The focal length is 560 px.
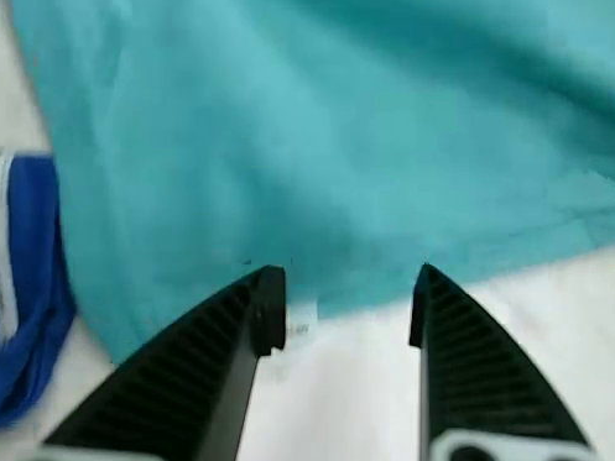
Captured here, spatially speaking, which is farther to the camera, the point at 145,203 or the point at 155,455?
the point at 145,203

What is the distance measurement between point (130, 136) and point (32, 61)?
0.138 ft

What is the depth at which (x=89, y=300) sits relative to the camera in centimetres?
17.5

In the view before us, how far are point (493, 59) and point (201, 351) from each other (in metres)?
0.116

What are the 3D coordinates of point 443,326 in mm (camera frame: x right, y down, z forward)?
(26, 19, 109)

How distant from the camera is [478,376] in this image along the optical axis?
0.310ft

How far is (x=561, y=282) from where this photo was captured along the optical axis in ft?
0.524

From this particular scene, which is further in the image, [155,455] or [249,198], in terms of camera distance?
[249,198]

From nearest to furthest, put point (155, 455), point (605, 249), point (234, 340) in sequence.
point (155, 455) < point (234, 340) < point (605, 249)

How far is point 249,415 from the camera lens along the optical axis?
17.9 centimetres

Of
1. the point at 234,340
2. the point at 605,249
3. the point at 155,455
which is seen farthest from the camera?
the point at 605,249

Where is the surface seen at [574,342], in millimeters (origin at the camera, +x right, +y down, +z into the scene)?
(76, 32, 160)

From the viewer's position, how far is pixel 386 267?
0.166 metres

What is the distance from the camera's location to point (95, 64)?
0.575ft

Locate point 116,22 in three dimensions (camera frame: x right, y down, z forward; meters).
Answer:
(-0.060, -0.065, 0.174)

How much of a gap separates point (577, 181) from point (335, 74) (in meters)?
0.076

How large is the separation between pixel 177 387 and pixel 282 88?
4.01 inches

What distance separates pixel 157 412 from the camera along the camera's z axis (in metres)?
0.089

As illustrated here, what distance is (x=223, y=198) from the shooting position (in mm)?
169

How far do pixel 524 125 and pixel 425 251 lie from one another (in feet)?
0.151

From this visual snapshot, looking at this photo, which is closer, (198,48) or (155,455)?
(155,455)

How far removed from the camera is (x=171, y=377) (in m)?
0.097

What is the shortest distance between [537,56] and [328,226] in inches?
3.02
